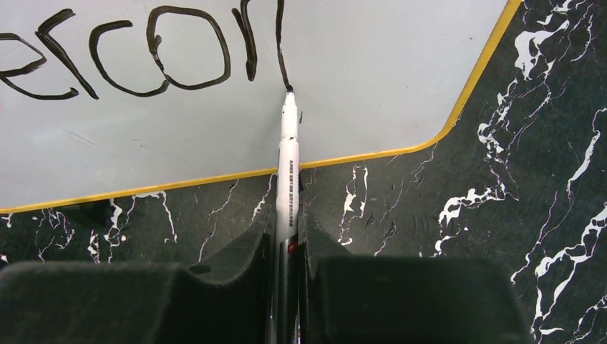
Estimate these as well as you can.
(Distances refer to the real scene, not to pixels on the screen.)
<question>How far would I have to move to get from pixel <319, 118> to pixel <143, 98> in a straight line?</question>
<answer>Roughly 0.096 m in a straight line.</answer>
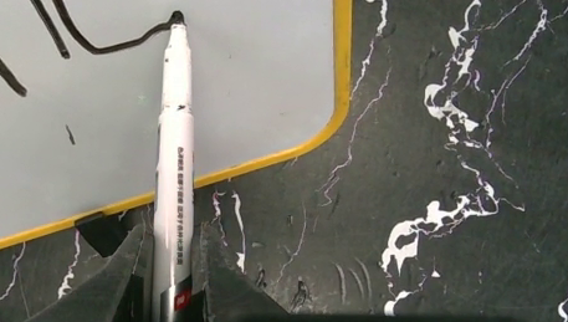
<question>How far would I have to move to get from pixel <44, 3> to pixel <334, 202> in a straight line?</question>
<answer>Roughly 0.170 m in a straight line.</answer>
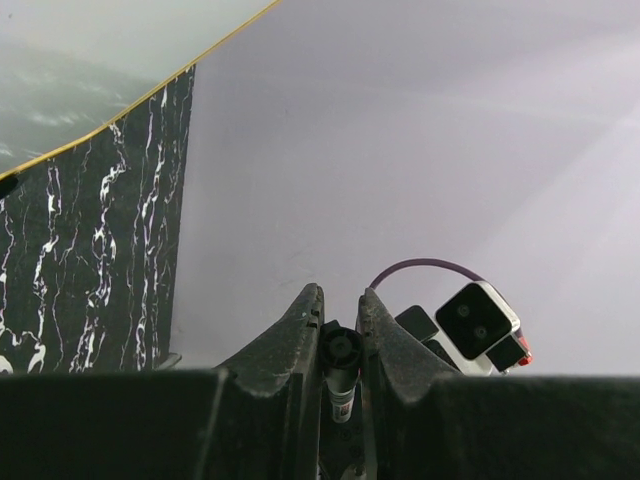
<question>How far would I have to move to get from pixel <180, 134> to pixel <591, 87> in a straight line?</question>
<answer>Roughly 0.699 m in a straight line.</answer>
